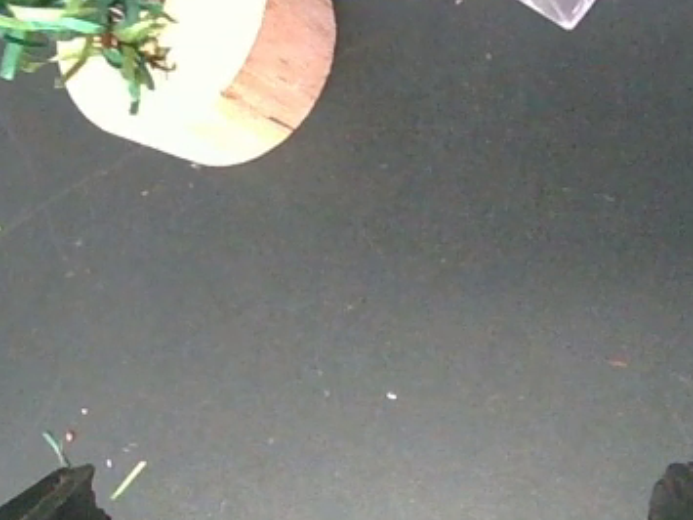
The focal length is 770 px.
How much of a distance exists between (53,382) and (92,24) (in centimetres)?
27.0

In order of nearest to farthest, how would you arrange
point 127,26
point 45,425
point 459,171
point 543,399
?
1. point 127,26
2. point 543,399
3. point 459,171
4. point 45,425

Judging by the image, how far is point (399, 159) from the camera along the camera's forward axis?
0.28m

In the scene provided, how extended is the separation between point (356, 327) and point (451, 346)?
37 mm

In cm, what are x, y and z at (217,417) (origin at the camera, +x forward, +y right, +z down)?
(29.9, -5.0, 6.1)

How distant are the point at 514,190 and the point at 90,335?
0.626 ft

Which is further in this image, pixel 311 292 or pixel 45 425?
pixel 45 425

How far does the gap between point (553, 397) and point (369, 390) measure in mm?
64

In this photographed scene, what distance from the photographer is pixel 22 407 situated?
0.34 m

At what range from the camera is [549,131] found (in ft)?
0.83

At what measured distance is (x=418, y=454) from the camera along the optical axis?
26.1cm

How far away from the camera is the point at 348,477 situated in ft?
0.89

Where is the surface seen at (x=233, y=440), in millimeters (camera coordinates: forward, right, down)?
(294, -43, 69)

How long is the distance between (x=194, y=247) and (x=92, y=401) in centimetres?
8.1

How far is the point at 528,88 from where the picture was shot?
257 millimetres

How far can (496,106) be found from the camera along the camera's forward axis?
261 millimetres

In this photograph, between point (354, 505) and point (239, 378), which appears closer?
point (354, 505)

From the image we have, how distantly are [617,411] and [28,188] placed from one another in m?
0.28

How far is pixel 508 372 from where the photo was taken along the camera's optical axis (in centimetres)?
25.0

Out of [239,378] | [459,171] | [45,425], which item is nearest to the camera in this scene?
[459,171]

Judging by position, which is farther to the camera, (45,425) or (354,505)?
(45,425)

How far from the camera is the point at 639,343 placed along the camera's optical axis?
23.4 cm

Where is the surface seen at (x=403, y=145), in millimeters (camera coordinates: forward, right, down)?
(275, 21, -41)
